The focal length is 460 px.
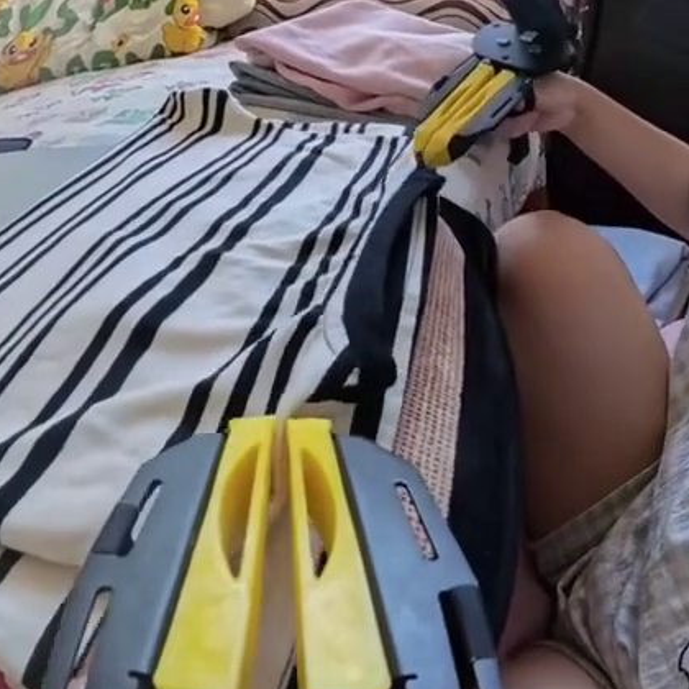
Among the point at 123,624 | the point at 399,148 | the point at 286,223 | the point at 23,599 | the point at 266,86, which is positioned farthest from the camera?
the point at 266,86

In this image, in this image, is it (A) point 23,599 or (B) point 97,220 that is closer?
(A) point 23,599

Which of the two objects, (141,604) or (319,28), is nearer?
(141,604)

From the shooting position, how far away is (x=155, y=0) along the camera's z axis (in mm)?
1252

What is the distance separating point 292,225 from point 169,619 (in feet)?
1.197

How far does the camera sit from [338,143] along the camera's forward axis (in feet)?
1.842

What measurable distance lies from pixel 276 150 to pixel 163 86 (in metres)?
0.621

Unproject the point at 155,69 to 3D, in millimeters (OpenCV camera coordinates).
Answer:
(-513, -813, 1145)

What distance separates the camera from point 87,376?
251mm

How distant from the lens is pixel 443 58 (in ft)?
2.324

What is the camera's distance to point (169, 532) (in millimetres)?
79

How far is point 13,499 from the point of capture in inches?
7.05

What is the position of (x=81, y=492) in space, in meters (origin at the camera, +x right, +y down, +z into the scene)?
(-0.125, 0.069, 0.188)

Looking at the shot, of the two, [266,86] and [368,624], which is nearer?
[368,624]

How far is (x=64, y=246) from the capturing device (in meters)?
0.369

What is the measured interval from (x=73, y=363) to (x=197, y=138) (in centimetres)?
43.7

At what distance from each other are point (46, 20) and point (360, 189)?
174.5cm

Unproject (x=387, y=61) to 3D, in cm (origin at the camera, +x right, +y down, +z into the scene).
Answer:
(8.2, -46.6, 69.3)

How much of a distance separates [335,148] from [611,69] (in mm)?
1006

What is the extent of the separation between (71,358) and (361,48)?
28.07 inches

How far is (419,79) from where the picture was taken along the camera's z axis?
26.74 inches

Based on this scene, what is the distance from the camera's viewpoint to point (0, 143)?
74.5cm

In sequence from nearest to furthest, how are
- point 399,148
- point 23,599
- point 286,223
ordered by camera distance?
1. point 23,599
2. point 286,223
3. point 399,148
